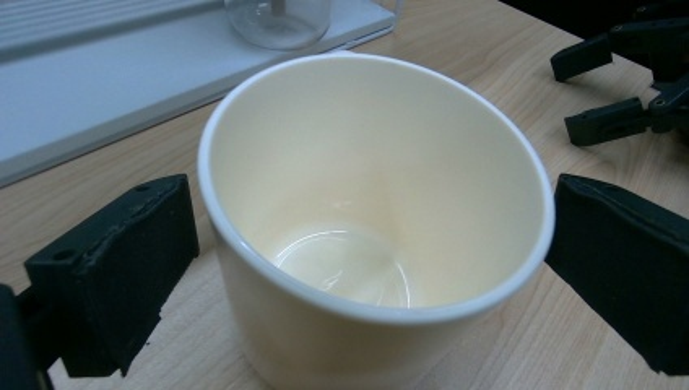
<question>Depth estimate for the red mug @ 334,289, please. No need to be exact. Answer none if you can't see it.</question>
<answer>none</answer>
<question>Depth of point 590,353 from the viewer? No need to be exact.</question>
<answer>15 cm</answer>
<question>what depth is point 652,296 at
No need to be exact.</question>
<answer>6 cm</answer>
